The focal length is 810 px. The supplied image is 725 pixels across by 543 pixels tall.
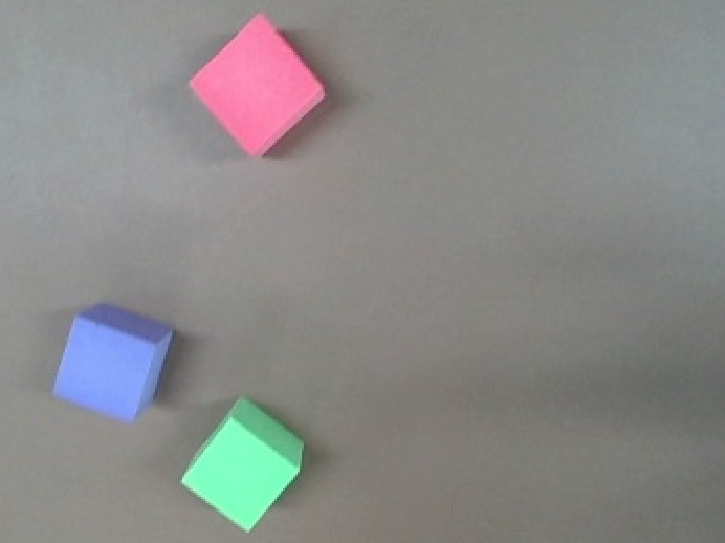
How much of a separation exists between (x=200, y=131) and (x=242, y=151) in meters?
0.03

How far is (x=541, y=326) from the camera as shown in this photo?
59.9 centimetres

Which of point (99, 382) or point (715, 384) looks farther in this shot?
point (715, 384)

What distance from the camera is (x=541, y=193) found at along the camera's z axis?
58.9 cm

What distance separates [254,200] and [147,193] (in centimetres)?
7.8

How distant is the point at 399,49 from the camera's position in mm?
576

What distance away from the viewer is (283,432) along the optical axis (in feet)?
1.94

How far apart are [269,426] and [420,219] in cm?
18.3

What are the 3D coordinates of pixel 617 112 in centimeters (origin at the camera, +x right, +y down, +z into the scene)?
(16.9, -10.5, 58.4)

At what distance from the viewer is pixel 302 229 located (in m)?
0.59

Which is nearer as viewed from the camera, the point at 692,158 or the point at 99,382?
the point at 99,382

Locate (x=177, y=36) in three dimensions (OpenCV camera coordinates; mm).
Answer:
(-129, -161, 570)

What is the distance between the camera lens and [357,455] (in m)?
0.61

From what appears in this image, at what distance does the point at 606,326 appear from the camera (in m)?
0.60

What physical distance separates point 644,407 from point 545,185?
0.18 meters

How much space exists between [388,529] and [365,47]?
0.35 metres

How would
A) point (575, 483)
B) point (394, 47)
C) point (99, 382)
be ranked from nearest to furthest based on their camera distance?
point (99, 382) < point (394, 47) < point (575, 483)

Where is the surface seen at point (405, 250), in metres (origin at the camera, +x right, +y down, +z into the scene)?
(0.029, -0.014, 0.591)

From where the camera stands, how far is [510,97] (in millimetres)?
581

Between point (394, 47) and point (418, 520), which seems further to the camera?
point (418, 520)

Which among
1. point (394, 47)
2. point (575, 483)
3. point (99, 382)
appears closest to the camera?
point (99, 382)

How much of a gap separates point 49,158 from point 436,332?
1.008ft

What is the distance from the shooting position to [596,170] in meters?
0.59
